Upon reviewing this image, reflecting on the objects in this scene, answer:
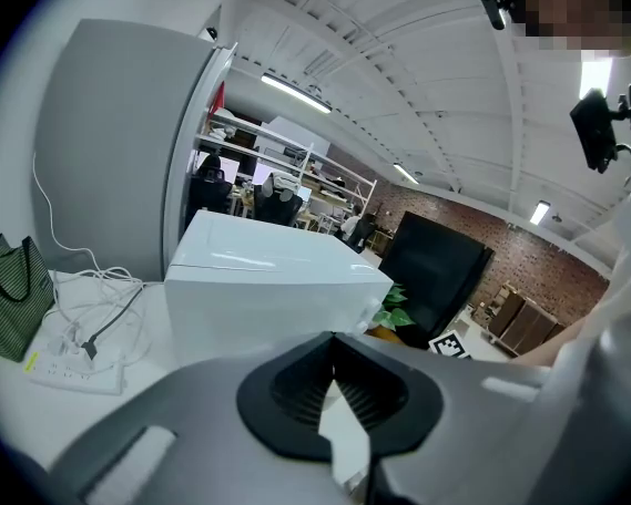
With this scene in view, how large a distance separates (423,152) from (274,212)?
135.20 inches

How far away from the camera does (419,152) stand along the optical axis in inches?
116.15

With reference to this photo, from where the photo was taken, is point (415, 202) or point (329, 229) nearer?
point (329, 229)

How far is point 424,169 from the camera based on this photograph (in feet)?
11.834

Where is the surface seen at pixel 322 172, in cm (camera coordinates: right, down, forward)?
(12.6, -175.6, 344.7)

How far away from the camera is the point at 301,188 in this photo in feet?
8.383

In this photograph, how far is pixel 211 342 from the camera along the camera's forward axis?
22.3cm

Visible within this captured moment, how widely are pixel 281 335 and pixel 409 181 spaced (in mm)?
5598

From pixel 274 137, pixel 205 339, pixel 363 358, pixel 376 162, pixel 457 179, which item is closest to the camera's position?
pixel 363 358

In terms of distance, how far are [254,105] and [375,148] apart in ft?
9.677

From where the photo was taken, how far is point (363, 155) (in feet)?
12.853

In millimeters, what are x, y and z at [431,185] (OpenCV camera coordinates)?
(3349, -1982, 4020)

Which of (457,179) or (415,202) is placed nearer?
(457,179)

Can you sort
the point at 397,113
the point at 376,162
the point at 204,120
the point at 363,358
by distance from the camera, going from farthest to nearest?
the point at 376,162
the point at 397,113
the point at 204,120
the point at 363,358

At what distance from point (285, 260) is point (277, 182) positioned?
4.613ft

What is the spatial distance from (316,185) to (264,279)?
325.5cm

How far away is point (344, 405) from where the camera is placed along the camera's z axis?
0.967 ft

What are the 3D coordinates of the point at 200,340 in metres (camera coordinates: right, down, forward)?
(-0.175, 0.131, 0.211)

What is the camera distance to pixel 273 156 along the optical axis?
386.6cm

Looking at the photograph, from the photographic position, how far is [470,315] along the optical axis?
2.778m

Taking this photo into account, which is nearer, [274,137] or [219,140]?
[219,140]

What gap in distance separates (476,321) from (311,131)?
5724 mm

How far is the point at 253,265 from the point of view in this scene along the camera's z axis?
0.252 m
